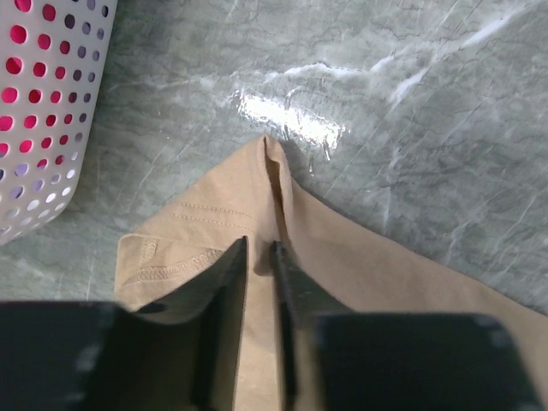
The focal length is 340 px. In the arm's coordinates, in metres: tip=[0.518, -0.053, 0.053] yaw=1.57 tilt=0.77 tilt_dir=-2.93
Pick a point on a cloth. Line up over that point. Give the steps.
Cloth: pixel (250, 197)
Spot straight below the gripper: (267, 239)
Gap right in the image ≈ -0.010 m
Gap up in the image ≈ 0.020 m
Image right, in the arm's axes = (cos(yaw), sin(yaw)) = (cos(1.57), sin(1.57)) = (0.001, 1.000)
Image up, in the arm's axes = (-sin(yaw), cos(yaw)) = (-1.000, 0.001)
Move = gap right · image right + gap up · image up = -0.010 · (0.001, 1.000) + 0.020 · (-1.000, 0.001) = (-0.020, -0.010) m
Goal = tip + move = (0.518, -0.053) + (-0.020, -0.010) = (0.498, -0.063) m
Distance to move = √((-0.020)² + (-0.010)²) = 0.022 m
Lined up before the move (within 0.02 m)? 0.022 ≥ 0.02, so no
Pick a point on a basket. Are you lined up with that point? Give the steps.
Basket: pixel (54, 40)
Spot straight below the gripper: (267, 239)
Gap right in the image ≈ -0.089 m
Gap up in the image ≈ 0.090 m
Image right, in the arm's axes = (cos(yaw), sin(yaw)) = (cos(1.57), sin(1.57)) = (0.001, 1.000)
Image up, in the arm's axes = (-sin(yaw), cos(yaw)) = (-1.000, 0.001)
Move = gap right · image right + gap up · image up = -0.089 · (0.001, 1.000) + 0.090 · (-1.000, 0.001) = (-0.090, -0.089) m
Goal = tip + move = (0.518, -0.053) + (-0.090, -0.089) = (0.428, -0.142) m
Distance to move = √((-0.090)² + (-0.089)²) = 0.127 m
Lined up (within 0.02 m)? 0.127 ≥ 0.02, so no
